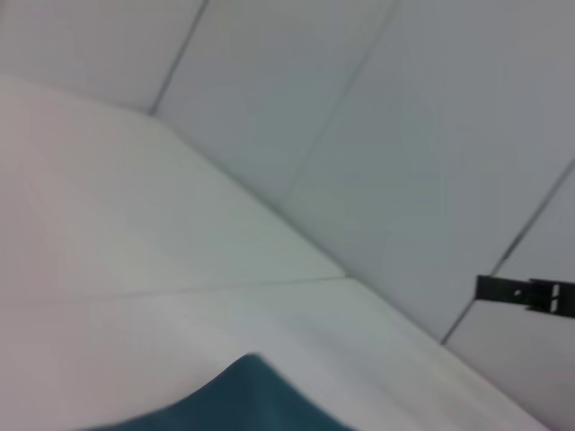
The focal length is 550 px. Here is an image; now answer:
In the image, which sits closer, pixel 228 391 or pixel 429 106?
pixel 228 391

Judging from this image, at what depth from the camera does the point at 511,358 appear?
79.6 centimetres

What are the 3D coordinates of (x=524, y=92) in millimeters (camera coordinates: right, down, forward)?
(350, -183, 798)

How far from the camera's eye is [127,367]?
1.346 feet

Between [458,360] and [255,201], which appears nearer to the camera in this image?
[458,360]

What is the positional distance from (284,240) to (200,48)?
467 millimetres

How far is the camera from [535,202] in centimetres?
78.8

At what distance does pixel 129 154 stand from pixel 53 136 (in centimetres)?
12.4

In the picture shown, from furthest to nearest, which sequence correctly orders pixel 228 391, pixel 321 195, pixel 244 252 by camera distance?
pixel 321 195 > pixel 244 252 > pixel 228 391

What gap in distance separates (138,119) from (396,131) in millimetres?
499

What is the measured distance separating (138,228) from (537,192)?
554 mm

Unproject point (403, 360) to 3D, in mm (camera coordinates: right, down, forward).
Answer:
(156, 181, 701)

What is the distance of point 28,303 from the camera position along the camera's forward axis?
16.43 inches

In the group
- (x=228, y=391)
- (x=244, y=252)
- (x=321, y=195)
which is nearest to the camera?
(x=228, y=391)

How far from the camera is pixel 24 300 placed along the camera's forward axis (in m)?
0.419

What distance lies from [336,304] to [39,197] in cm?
39.9

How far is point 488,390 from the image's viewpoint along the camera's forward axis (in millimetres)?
760

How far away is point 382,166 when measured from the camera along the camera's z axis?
0.904 m

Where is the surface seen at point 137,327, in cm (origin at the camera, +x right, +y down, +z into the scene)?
(-12.1, 9.1, 46.1)

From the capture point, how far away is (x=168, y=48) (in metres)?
1.097

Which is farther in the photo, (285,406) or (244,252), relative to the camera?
(244,252)

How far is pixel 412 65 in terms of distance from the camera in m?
0.884

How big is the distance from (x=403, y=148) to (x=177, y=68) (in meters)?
0.520
